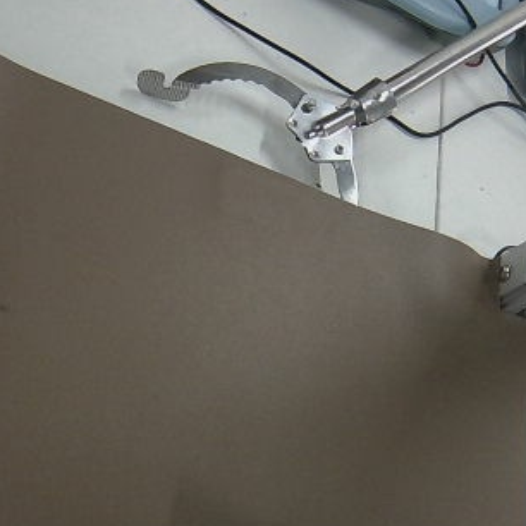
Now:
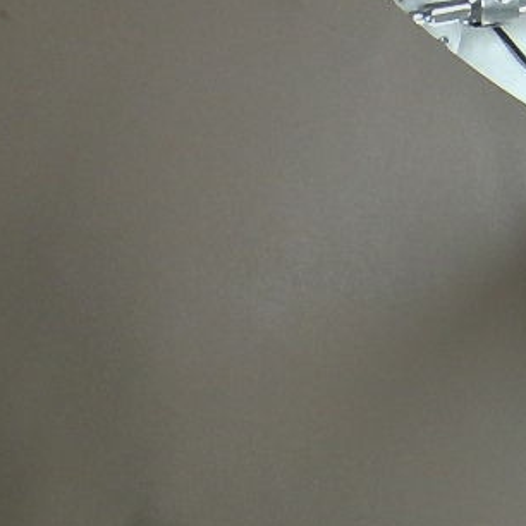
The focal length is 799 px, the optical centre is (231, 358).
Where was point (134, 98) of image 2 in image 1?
[116, 338]
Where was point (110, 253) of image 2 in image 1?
[129, 469]
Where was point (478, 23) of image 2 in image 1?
[364, 123]
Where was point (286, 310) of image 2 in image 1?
[268, 466]
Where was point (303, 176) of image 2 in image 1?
[256, 352]
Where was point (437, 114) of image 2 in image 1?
[347, 259]
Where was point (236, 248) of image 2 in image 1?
[219, 430]
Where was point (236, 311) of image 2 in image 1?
[231, 481]
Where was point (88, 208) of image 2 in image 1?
[104, 440]
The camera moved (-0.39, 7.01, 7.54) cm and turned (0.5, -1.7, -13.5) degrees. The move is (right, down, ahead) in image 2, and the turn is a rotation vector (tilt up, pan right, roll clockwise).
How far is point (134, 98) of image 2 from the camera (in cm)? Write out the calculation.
Match in image 1: (116, 338)
Lens distortion: small
Without the rotation = (116, 338) rotated by (-0.5, 1.7, 13.5) degrees = (147, 322)
Parallax in y = 322 − 98 = 224 px
Pixels from centre = 322 − 358 = -36 px
Depth = (focal length × move down − pixels from centre × move ahead) / parallax = (799 × 7.01 − (-36) × 7.54) / 224 = (5600.99 − (-271.44)) / 224 = 5872.43 / 224 = 26.2 cm
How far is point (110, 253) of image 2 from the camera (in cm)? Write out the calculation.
Match in image 1: (129, 469)
Lens distortion: small
Without the rotation = (129, 469) rotated by (-0.5, 1.7, 13.5) degrees = (129, 452)
Parallax in y = 452 − 253 = 199 px
Pixels from centre = 452 − 358 = 94 px
Depth = (focal length × move down − pixels from centre × move ahead) / parallax = (799 × 7.01 − 94 × 7.54) / 199 = (5600.99 − 708.76) / 199 = 4892.23 / 199 = 24.6 cm
